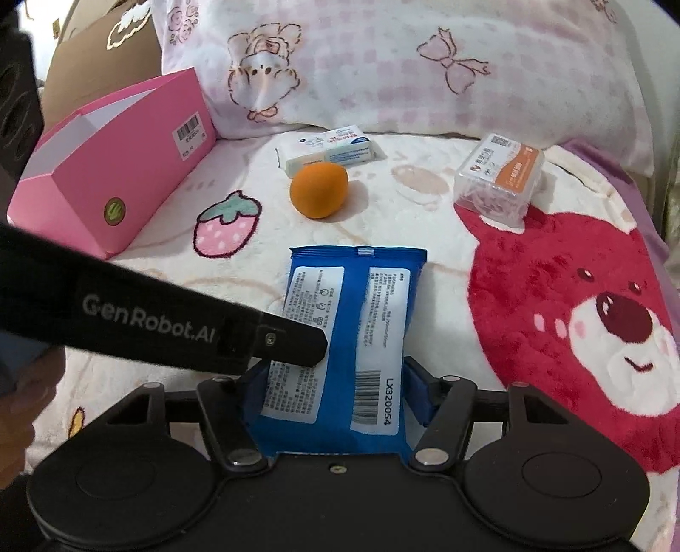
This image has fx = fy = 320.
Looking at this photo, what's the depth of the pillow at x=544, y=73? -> 0.203 metres.
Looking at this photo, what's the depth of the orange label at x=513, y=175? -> 0.198 metres.
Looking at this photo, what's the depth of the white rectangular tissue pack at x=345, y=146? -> 0.255 metres.
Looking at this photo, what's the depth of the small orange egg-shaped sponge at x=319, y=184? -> 0.215 metres.
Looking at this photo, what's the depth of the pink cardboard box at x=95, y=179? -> 0.196 metres.
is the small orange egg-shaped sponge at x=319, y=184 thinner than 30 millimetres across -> nope
